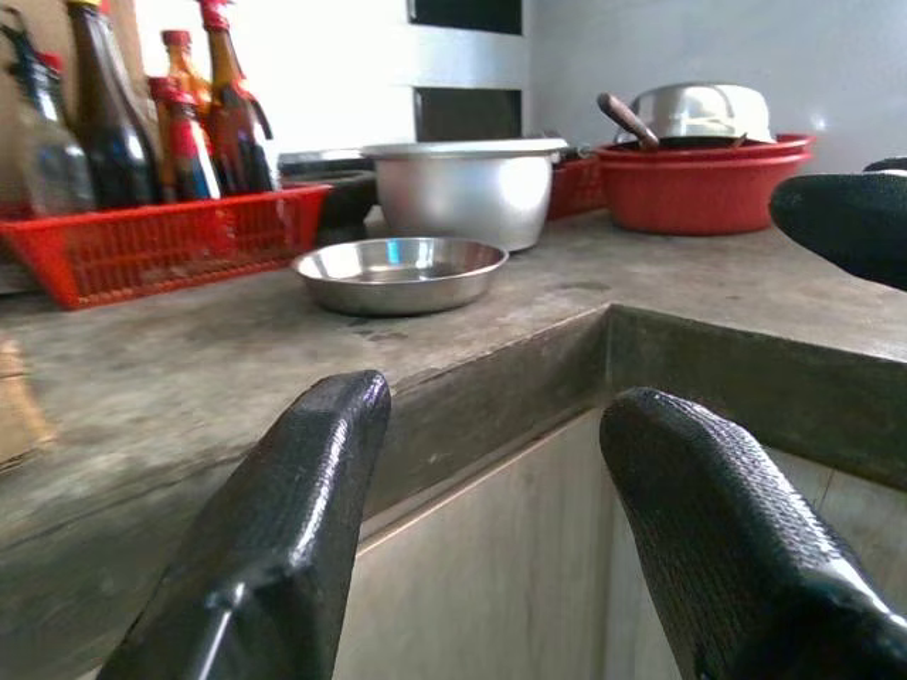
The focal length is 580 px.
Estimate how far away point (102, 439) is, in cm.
28.9
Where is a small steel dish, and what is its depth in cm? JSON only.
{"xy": [347, 289], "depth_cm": 44.2}
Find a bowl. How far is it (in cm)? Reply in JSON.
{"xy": [483, 191], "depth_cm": 60.8}
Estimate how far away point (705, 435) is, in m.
0.08
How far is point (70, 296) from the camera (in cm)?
51.5
